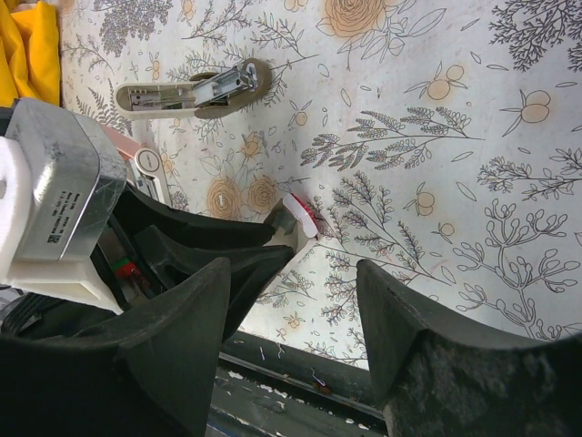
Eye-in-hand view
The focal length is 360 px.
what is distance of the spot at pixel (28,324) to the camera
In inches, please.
6.1 in

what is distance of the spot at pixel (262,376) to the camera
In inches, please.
11.9 in

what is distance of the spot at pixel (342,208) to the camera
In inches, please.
9.2 in

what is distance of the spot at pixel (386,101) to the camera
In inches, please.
8.2 in

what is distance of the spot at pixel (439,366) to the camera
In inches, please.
2.5 in

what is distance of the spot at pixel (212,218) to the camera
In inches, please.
8.8 in

